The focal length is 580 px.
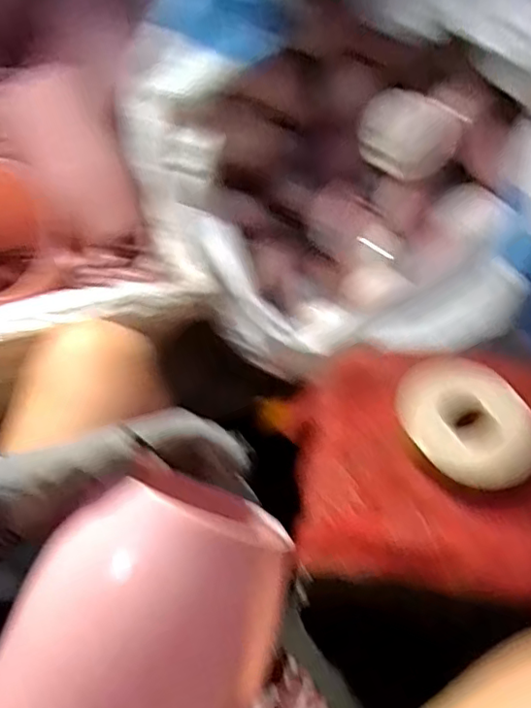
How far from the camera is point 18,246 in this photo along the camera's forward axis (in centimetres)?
79.8

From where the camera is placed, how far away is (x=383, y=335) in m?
0.599

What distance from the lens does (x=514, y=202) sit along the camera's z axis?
24.78 inches

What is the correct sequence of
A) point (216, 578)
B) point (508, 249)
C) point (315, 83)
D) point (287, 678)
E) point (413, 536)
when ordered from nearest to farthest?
point (216, 578) → point (413, 536) → point (287, 678) → point (508, 249) → point (315, 83)

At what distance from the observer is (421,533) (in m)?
0.457

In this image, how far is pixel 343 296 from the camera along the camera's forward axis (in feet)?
2.047

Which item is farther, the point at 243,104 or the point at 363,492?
the point at 243,104

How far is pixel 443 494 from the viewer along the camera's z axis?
0.468m

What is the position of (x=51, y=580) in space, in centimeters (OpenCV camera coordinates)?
(-11.1, 11.8, 28.0)

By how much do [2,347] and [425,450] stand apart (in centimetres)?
37.9

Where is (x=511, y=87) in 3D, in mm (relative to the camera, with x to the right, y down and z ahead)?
(237, -252, 618)

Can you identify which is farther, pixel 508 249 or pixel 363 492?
pixel 508 249

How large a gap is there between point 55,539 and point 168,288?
1.148ft

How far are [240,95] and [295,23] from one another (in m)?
0.107

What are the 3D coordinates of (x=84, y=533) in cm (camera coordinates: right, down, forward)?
(-9.1, 9.1, 27.6)

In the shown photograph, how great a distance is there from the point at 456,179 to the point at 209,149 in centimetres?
28.8

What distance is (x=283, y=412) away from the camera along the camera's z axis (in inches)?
25.14

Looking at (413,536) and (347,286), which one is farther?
(347,286)

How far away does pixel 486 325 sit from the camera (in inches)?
22.83

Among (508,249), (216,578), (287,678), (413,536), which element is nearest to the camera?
(216,578)

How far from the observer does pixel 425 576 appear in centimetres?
44.9

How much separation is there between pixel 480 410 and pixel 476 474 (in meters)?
0.054

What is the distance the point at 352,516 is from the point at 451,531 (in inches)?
3.11
